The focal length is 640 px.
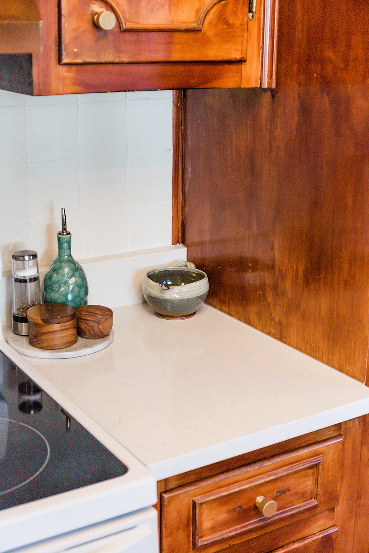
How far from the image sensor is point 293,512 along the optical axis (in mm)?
1163

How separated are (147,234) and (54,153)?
33cm

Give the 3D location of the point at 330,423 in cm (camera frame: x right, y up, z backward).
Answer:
(26, -27, -115)

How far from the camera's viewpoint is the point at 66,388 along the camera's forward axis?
1.21 m

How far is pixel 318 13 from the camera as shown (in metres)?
1.18

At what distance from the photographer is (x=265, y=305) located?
1441 millimetres

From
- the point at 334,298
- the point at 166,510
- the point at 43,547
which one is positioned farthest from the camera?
the point at 334,298

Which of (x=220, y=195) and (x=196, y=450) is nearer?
(x=196, y=450)

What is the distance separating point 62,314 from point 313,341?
1.74ft

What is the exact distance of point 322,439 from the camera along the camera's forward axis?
118cm

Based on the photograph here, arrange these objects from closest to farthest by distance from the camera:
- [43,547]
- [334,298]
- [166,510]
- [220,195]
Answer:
[43,547] < [166,510] < [334,298] < [220,195]

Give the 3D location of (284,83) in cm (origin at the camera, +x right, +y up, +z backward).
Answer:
(20, 39, -128)

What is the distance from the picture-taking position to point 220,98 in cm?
146

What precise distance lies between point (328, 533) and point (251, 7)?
1033 millimetres

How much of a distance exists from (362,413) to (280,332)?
281 mm

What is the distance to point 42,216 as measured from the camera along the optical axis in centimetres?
148

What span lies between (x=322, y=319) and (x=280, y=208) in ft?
0.82

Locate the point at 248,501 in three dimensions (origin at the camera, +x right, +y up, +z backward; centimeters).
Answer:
(11, -39, -111)

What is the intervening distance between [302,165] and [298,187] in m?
0.04

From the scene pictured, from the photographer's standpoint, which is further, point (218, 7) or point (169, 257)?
point (169, 257)

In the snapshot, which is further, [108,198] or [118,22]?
[108,198]

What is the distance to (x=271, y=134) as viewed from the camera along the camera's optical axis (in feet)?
4.39

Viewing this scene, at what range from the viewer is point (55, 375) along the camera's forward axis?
127 cm
